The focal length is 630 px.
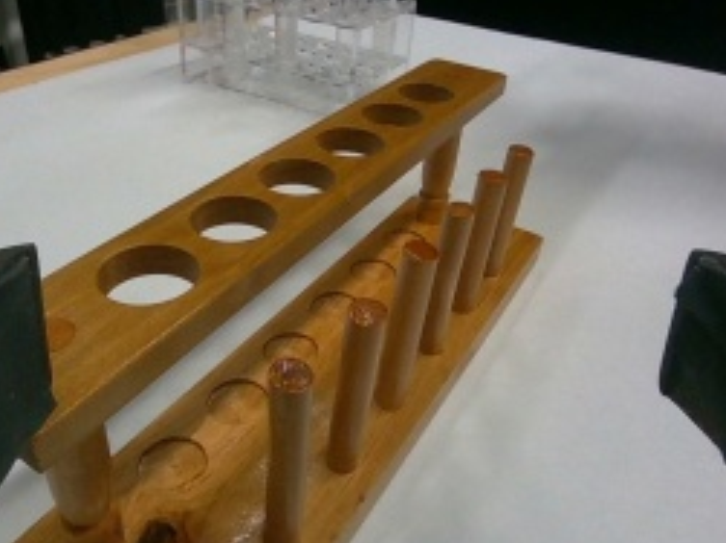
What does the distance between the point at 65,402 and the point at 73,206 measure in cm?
24.4

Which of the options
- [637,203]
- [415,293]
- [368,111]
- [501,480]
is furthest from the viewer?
[637,203]

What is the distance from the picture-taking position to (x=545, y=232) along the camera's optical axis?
336 millimetres

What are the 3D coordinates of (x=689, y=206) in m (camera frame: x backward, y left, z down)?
(-0.374, -0.183, -0.037)

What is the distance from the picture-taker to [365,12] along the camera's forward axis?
1.332 feet

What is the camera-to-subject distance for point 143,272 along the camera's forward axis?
147 millimetres

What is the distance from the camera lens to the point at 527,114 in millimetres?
474

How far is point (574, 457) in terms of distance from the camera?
8.61 inches

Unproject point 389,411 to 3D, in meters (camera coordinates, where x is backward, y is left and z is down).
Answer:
(-0.201, -0.008, 0.044)

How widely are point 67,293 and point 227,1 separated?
13.89 inches

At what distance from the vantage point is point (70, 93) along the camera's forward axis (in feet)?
1.44

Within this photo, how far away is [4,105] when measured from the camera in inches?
16.25

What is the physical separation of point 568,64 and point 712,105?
0.395ft

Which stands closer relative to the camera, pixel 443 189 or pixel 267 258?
pixel 267 258

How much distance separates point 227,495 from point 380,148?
0.380 feet

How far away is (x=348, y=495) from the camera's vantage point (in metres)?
0.18

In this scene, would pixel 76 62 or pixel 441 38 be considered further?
pixel 441 38

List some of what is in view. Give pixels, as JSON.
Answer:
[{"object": "clear plastic rack", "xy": [305, 36]}, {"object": "wooden test-tube rack", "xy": [290, 290]}]
